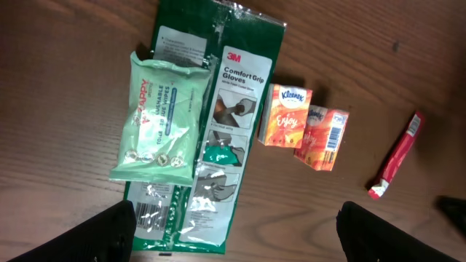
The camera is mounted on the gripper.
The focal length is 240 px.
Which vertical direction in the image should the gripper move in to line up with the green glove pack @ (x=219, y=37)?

up

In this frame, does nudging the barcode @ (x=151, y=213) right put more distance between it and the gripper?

Nope

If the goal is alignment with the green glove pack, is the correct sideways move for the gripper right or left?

left

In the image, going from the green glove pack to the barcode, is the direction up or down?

down

